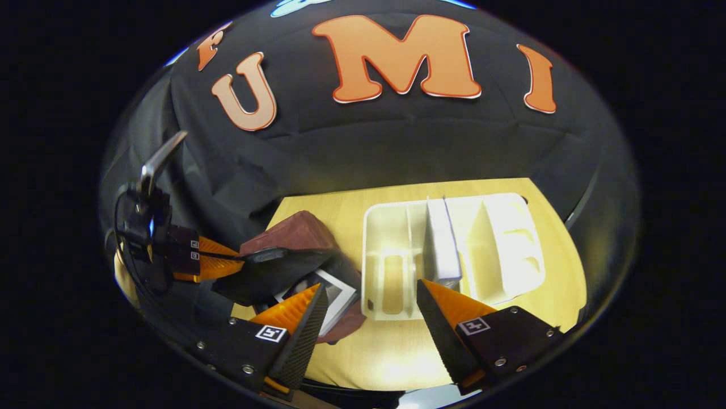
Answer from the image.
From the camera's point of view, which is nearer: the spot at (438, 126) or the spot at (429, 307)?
The spot at (429, 307)

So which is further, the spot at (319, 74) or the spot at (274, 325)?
The spot at (319, 74)

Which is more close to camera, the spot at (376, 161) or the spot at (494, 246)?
The spot at (494, 246)

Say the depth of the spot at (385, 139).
About 45.8 cm

